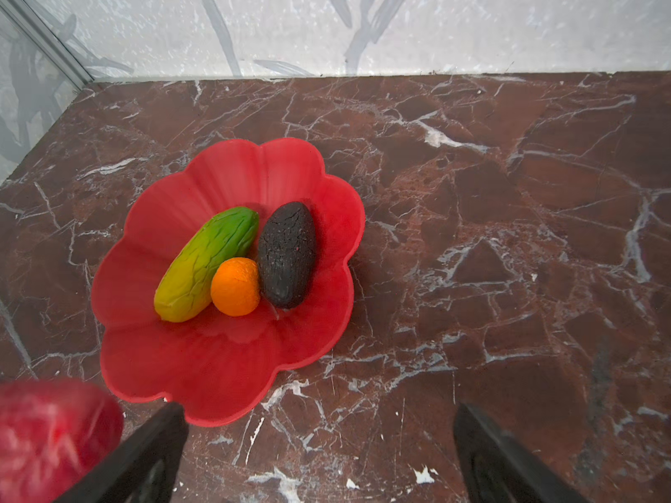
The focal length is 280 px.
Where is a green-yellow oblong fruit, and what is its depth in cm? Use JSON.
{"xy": [222, 242], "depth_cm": 26.9}
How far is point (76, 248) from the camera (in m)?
0.370
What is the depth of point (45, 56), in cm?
55.8
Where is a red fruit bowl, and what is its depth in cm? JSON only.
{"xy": [207, 362], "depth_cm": 25.5}
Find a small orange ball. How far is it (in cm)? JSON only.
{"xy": [235, 281], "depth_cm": 24.1}
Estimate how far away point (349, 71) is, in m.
0.423
